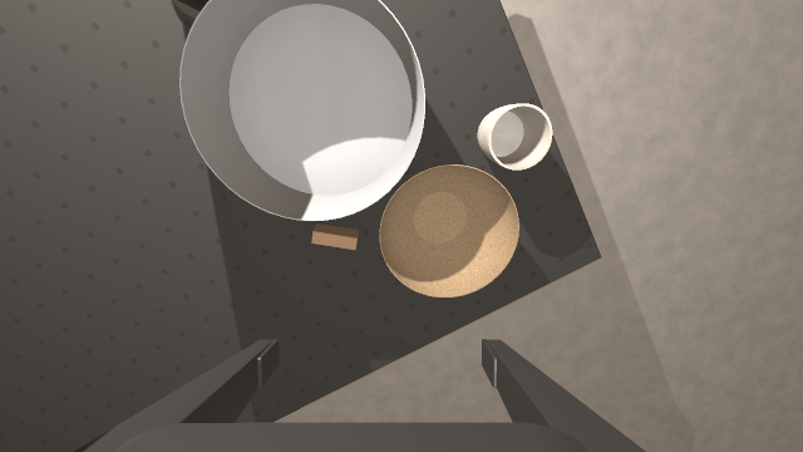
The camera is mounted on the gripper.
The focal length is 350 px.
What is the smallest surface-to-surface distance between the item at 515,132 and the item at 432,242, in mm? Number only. 16
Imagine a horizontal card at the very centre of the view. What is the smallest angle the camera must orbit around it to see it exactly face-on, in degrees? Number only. 18
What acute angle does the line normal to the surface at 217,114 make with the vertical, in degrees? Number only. 87
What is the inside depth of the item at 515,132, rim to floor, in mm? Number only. 65
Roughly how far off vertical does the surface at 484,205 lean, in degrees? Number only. 41
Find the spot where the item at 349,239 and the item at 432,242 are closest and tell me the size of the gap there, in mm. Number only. 39
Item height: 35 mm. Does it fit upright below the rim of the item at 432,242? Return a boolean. true
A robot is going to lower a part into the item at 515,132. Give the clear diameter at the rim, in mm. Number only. 68
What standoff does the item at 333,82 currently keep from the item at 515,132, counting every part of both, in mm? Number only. 79
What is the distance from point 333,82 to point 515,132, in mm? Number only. 240
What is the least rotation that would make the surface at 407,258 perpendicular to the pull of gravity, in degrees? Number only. 54
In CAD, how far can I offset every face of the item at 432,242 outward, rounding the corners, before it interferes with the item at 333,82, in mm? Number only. 11
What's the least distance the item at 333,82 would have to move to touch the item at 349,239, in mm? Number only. 38
